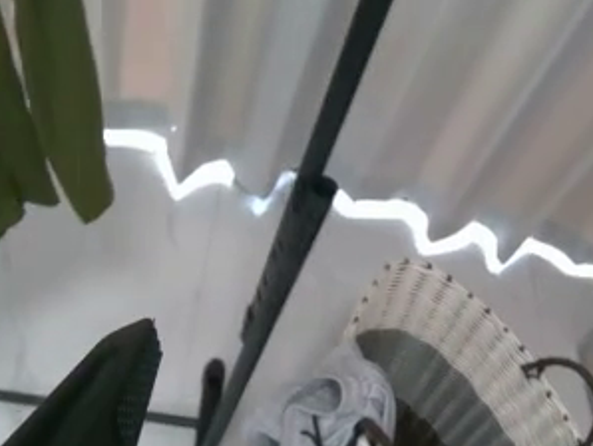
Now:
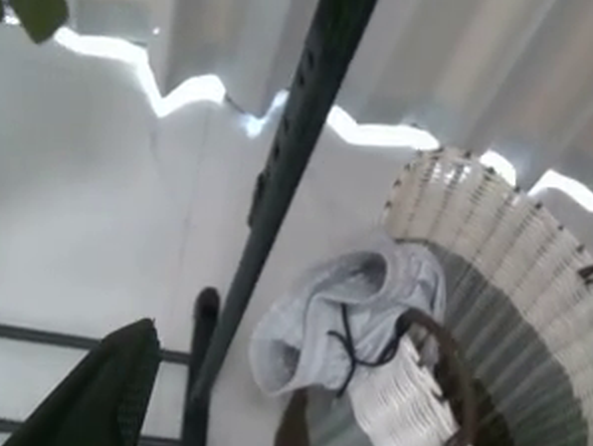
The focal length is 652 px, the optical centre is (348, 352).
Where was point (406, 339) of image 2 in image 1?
[363, 439]
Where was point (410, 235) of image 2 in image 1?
[384, 327]
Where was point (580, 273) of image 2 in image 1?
[522, 368]
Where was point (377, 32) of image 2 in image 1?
[366, 130]
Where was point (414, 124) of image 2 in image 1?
[406, 198]
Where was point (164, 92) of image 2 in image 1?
[180, 178]
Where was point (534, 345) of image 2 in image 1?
[490, 421]
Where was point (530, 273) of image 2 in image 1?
[484, 363]
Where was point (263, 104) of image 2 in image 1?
[267, 186]
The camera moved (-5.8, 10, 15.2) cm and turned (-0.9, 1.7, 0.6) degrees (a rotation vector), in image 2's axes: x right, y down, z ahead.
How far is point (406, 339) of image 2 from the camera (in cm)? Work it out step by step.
Match in image 1: (363, 439)
Lens distortion: small
With the camera's turn undone = (363, 439) rotated by (0.9, -1.7, -0.6) degrees = (344, 429)
Shift in y = 429 - 339 = 90 px
Pixels from centre = 429 - 352 = 77 px
Depth = (focal length * move down - pixels from centre * move ahead) / shift = (652 * 10 - 77 * 15.2) / 90 = (6520 - 1170.4) / 90 = 5349.6 / 90 = 59.4 cm
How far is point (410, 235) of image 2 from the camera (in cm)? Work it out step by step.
Match in image 1: (384, 327)
Lens distortion: small
With the camera's turn undone = (384, 327) rotated by (0.9, -1.7, -0.6) degrees = (364, 316)
Shift in y = 316 - 235 = 81 px
Pixels from centre = 316 - 352 = -36 px
Depth = (focal length * move down - pixels from centre * move ahead) / shift = (652 * 10 - (-36) * 15.2) / 81 = (6520 - (-547.2)) / 81 = 7067.2 / 81 = 87.2 cm
